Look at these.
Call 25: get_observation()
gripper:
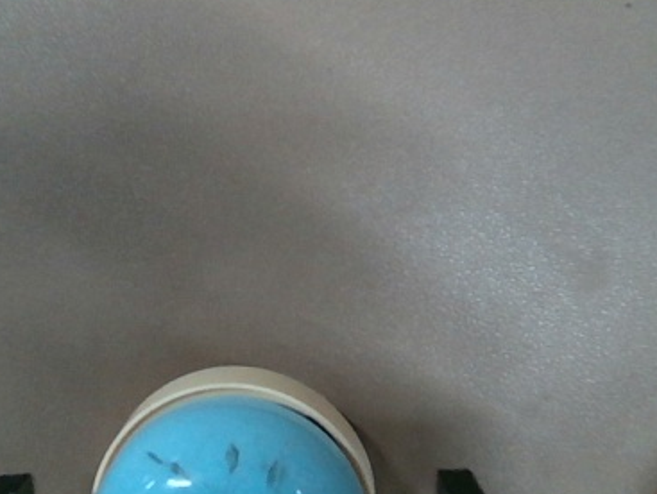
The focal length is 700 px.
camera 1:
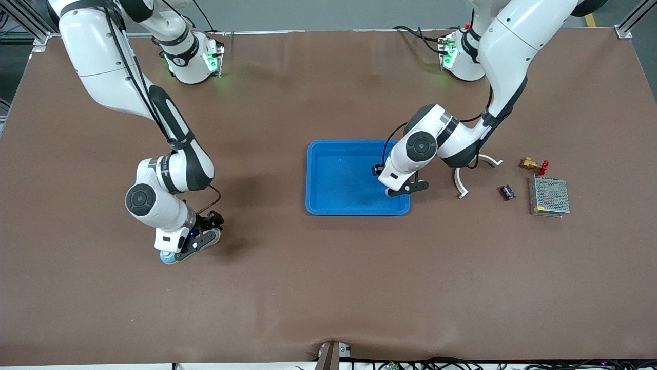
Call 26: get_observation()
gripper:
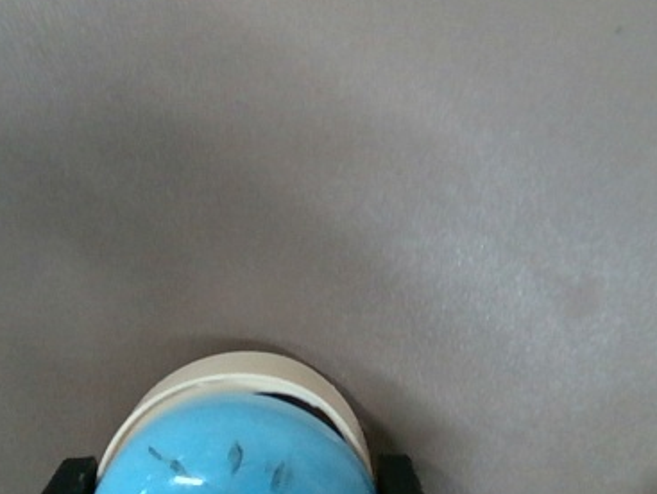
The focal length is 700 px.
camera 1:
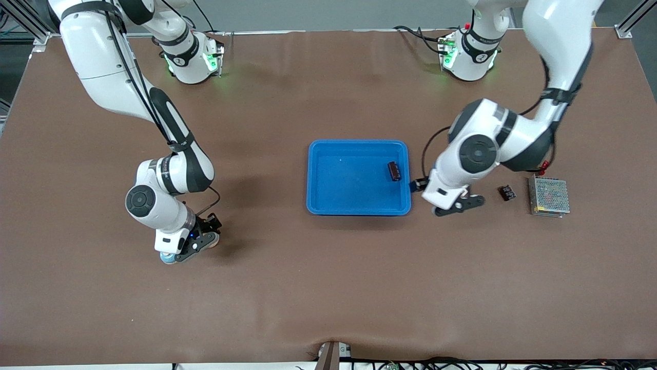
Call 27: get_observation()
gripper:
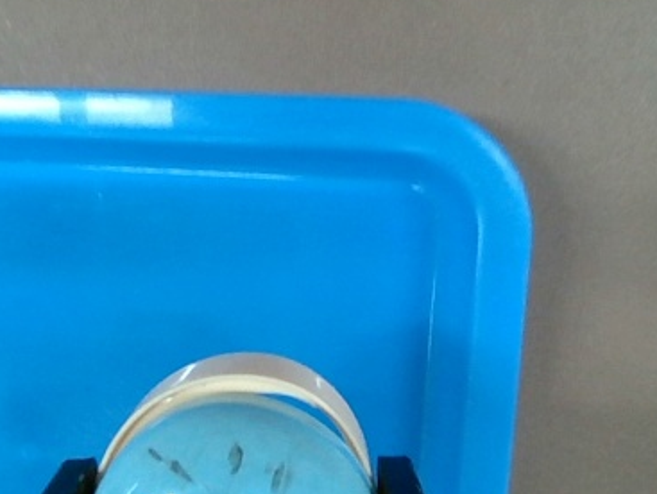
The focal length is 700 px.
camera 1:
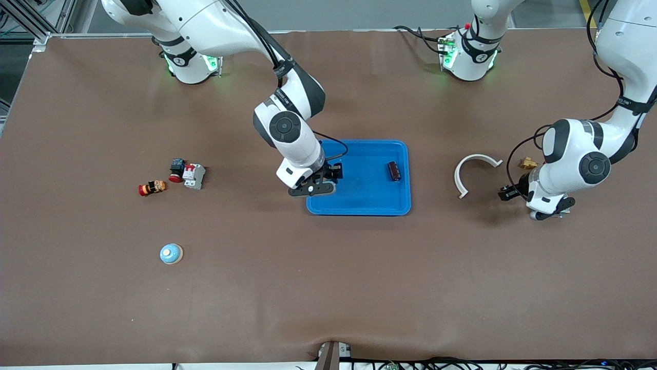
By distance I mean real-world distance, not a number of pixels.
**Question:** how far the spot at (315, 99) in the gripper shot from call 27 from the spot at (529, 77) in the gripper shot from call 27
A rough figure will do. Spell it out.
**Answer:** Seven centimetres.

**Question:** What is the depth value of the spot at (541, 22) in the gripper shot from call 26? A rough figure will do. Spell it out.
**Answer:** Fifteen centimetres.

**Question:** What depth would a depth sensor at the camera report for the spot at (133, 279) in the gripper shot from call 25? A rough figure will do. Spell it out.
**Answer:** Sixteen centimetres.

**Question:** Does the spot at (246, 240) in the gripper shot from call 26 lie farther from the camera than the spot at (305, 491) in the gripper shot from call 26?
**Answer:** Yes.

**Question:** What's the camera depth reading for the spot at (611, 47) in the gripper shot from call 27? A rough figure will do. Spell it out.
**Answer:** Twenty-one centimetres.

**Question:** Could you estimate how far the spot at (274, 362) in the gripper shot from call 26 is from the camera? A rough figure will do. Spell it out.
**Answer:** Fifteen centimetres.

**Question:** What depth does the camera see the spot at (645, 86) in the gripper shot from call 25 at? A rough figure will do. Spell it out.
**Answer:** Sixteen centimetres.

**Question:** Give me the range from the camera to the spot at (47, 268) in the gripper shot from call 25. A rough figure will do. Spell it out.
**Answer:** Sixteen centimetres.

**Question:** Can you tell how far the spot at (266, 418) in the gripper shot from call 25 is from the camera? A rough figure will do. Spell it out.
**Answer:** Fourteen centimetres.

